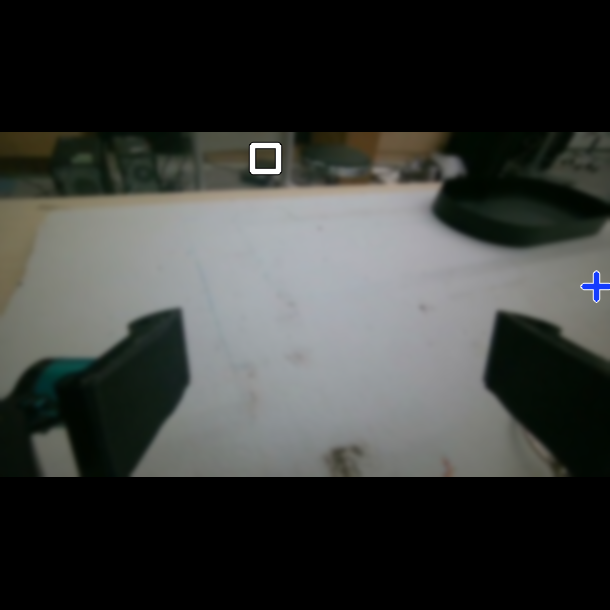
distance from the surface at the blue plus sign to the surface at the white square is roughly 97.0 inches
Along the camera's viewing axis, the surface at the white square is 96.0 inches out.
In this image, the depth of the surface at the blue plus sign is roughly 13.3 inches.
